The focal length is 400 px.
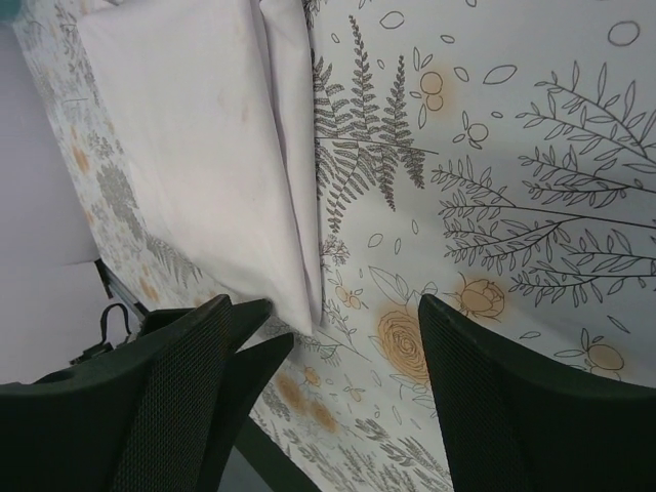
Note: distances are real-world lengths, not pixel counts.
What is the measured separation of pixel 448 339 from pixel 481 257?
50 millimetres

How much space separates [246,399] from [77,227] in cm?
67.5

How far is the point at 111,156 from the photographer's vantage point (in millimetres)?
464

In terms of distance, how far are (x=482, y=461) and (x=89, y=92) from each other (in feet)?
1.655

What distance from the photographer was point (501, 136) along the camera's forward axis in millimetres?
129

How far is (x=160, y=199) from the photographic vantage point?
33.4 centimetres

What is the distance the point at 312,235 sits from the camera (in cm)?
22.3

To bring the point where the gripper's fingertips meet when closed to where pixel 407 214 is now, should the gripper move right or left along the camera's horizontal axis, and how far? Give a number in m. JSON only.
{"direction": "right", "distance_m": 0.035}

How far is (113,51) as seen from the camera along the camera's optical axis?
28.8 cm

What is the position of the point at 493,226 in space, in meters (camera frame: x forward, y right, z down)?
(0.144, 0.059, -0.009)

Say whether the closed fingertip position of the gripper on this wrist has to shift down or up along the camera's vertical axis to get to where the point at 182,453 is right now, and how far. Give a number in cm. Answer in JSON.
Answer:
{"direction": "down", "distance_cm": 3.3}

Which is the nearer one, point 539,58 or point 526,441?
point 526,441

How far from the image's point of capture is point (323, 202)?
21.0cm

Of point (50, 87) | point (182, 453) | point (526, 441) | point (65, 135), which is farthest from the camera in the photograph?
point (65, 135)

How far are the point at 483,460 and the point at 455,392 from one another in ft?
0.070

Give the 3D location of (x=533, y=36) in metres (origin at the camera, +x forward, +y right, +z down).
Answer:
(0.112, 0.058, -0.060)

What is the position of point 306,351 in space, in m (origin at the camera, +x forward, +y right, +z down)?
(0.288, -0.015, 0.072)

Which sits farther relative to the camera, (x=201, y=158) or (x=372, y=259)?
(x=201, y=158)

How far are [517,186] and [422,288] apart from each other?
6.5cm

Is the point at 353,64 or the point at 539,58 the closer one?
the point at 539,58

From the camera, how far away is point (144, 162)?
334 millimetres

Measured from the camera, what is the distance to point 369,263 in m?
0.201

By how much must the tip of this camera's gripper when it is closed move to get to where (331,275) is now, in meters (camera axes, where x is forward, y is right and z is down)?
(0.080, 0.003, -0.005)

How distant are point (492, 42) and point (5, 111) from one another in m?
0.791

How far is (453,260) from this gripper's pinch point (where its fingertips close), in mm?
56

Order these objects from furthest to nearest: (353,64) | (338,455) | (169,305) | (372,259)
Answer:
(169,305), (338,455), (372,259), (353,64)

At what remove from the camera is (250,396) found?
267 millimetres
